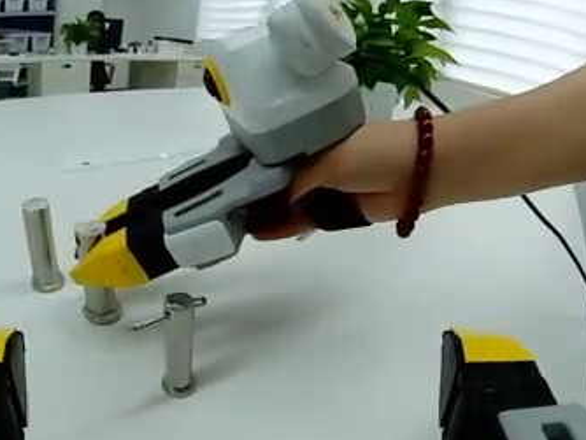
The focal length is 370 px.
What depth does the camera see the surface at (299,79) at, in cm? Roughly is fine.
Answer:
16 centimetres
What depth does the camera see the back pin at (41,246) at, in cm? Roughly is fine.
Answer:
20 centimetres
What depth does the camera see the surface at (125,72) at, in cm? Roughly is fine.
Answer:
387 centimetres
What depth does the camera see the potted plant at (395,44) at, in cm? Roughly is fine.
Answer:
77 centimetres
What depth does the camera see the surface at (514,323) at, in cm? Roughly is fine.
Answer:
27 centimetres
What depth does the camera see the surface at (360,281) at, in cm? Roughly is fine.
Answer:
30 centimetres
